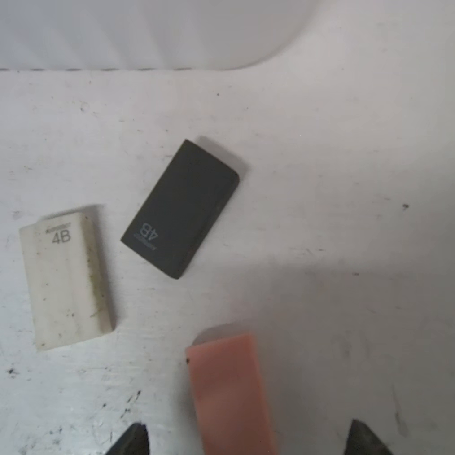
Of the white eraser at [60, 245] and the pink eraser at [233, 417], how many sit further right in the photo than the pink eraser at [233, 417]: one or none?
none
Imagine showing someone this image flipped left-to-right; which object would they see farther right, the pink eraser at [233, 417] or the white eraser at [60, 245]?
the white eraser
